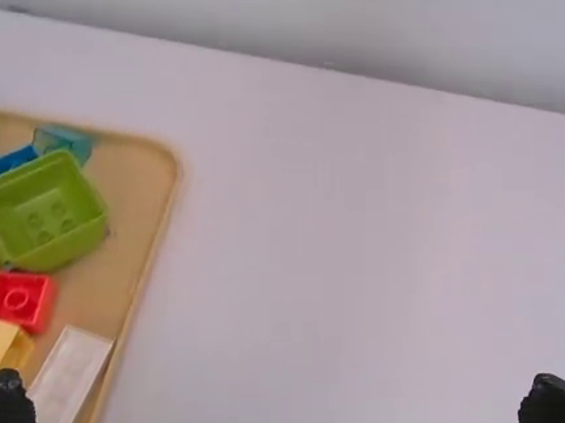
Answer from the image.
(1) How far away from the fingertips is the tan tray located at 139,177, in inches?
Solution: 12.4 inches.
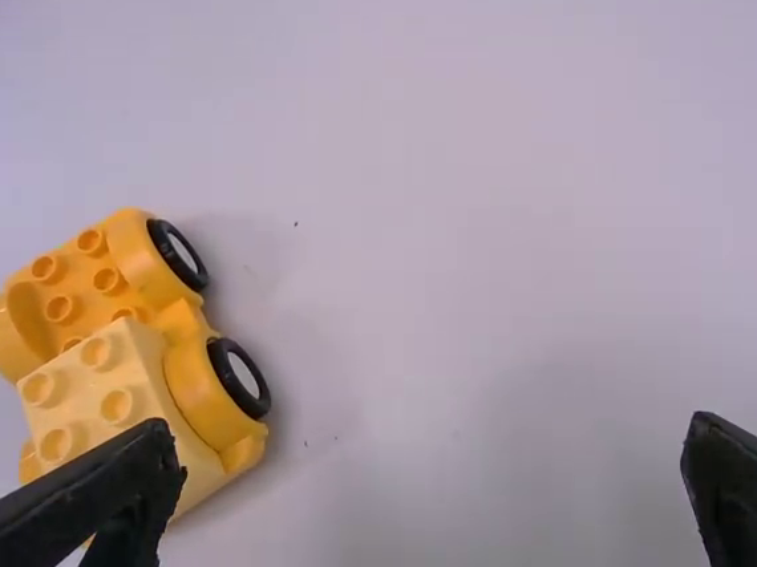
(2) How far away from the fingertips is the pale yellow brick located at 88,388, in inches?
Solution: 3.7 inches.
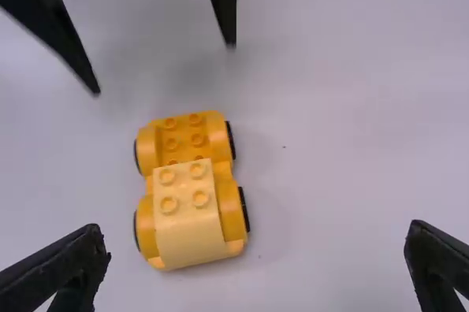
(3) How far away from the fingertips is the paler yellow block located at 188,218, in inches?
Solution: 2.6 inches.
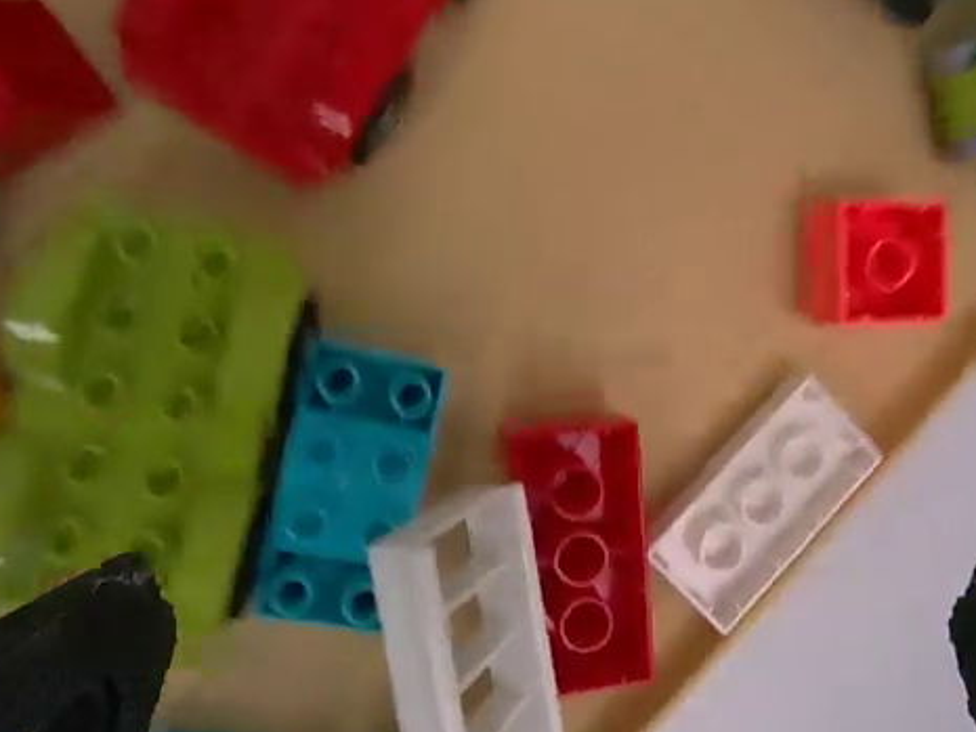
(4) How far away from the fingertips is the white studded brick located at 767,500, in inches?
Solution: 5.4 inches.
